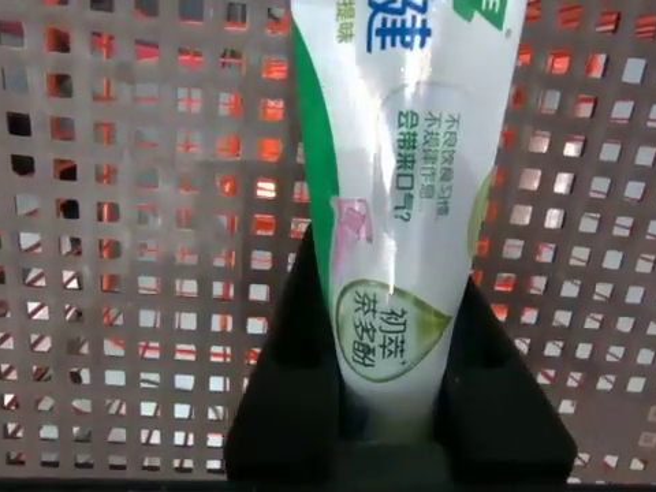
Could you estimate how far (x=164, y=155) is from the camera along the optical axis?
0.124 metres

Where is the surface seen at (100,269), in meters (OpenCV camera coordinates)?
(-0.068, 0.007, 0.136)

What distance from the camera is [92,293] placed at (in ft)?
0.456

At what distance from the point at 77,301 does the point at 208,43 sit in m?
0.087

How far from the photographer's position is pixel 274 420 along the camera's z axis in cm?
7.1

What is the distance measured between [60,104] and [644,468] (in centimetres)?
23.0

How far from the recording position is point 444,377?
0.247 ft

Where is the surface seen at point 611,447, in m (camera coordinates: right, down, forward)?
(0.105, 0.075, 0.161)

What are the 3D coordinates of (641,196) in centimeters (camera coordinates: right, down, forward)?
(9.5, -1.5, 13.2)

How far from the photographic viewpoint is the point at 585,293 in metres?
0.141

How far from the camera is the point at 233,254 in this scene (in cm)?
13.3

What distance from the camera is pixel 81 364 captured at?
0.147m

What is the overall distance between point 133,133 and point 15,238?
0.049m

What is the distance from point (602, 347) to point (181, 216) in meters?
0.143

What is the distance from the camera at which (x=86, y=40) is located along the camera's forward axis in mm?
114

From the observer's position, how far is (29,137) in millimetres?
123

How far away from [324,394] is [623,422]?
5.57 inches

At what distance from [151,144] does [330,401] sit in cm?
8.7
